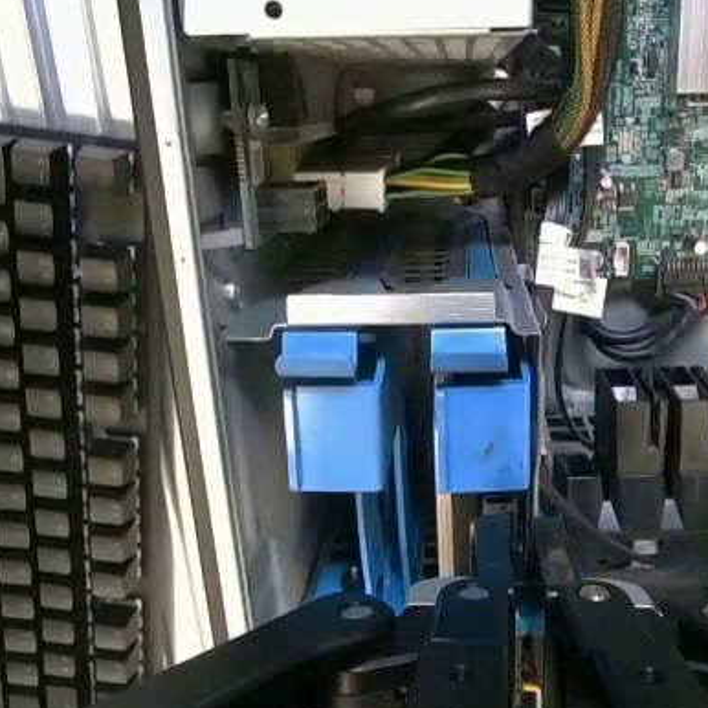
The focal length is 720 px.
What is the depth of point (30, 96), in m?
0.295
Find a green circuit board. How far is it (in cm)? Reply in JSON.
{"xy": [703, 171], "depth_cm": 28.2}
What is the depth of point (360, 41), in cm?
14.3
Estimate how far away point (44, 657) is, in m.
0.335
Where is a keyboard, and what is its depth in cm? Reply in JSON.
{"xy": [10, 373], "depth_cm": 29.3}
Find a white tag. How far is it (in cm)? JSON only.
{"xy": [584, 299], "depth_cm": 23.7}
